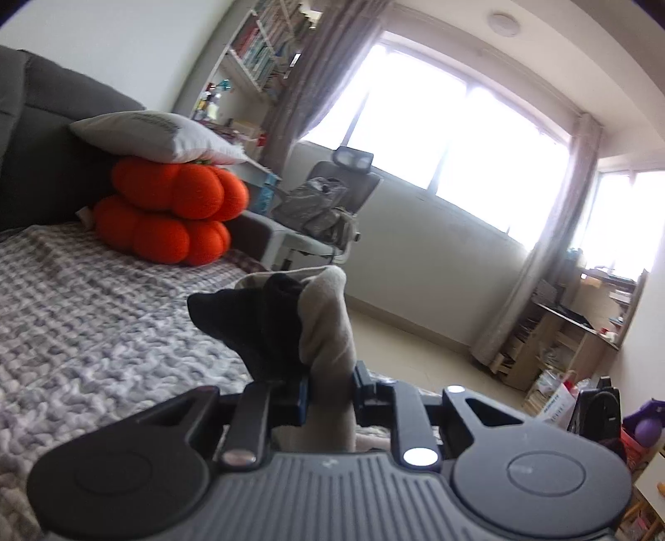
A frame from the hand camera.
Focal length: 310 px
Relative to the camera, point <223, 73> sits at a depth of 135.1 centimetres.
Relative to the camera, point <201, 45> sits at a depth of 107.8 centimetres.
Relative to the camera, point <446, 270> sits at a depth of 240.9 centimetres.
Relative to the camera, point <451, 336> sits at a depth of 251.0 centimetres.
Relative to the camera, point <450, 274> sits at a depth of 241.1 centimetres.
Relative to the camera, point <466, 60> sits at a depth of 189.4 centimetres.
